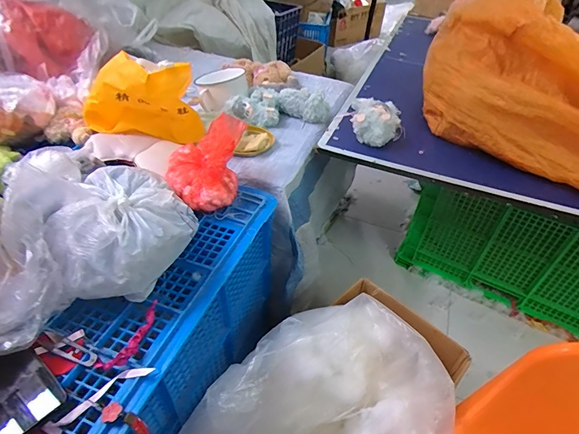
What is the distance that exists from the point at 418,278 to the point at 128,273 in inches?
41.52

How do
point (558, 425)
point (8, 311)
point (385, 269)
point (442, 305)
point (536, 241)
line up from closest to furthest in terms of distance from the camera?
point (8, 311) → point (558, 425) → point (536, 241) → point (442, 305) → point (385, 269)

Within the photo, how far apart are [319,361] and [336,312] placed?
10.3 cm

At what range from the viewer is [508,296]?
1.202 metres

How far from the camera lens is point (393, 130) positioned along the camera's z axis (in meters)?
0.868

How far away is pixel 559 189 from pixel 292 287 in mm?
640

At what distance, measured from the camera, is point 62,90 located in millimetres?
883

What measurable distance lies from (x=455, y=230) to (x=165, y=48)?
118.8 centimetres

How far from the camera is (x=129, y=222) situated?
51.9 centimetres

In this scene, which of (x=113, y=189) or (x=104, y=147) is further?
(x=104, y=147)

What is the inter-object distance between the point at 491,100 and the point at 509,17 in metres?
0.165

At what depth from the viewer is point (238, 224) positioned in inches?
27.65

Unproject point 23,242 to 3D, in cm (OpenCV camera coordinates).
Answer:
(-34.8, 3.4, 48.0)

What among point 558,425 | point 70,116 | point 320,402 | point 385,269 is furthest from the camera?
point 385,269

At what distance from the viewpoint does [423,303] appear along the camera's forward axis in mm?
1221

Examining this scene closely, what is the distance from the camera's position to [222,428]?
20.71 inches

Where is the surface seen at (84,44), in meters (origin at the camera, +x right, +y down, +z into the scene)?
(-0.523, -0.440, 0.935)

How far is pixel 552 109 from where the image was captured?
73.4 centimetres

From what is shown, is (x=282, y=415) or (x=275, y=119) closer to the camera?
(x=282, y=415)

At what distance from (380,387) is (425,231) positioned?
66.2cm

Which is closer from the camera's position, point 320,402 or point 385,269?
point 320,402

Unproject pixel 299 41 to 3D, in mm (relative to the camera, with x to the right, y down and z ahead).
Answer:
(58, -989, 2070)

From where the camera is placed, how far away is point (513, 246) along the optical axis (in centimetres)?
109.5
